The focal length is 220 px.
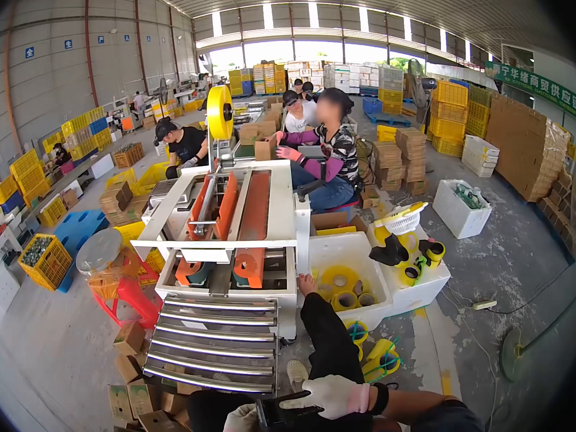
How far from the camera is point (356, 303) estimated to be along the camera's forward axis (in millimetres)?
1018

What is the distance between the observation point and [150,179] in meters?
2.110

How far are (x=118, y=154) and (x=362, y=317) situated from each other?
200.49 inches

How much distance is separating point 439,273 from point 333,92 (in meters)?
1.328

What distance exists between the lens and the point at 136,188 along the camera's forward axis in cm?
192.5

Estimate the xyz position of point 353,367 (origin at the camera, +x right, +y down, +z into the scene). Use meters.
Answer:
(0.187, 0.419, 0.483)

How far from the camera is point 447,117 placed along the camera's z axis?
295.1cm

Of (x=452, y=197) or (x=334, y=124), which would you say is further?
(x=452, y=197)

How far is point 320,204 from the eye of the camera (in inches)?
60.55

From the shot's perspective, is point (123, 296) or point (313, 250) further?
point (313, 250)

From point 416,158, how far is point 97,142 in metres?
6.519

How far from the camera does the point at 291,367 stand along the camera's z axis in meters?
0.915

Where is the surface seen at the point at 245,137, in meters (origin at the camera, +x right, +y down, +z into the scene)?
(-0.457, -0.866, 2.291)

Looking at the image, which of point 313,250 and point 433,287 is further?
point 313,250

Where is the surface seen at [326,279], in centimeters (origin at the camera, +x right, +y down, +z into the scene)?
(23.6, 38.2, 128.4)

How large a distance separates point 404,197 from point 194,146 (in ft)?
7.916

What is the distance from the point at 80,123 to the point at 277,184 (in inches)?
244.71

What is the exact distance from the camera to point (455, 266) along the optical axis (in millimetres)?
1410

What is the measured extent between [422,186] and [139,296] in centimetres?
281.0

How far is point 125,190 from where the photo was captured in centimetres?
161.8

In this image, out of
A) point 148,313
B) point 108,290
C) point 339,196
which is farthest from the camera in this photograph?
point 339,196

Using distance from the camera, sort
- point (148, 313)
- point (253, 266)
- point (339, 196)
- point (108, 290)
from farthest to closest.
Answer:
point (339, 196) → point (148, 313) → point (108, 290) → point (253, 266)

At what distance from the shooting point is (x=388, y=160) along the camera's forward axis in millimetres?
1962
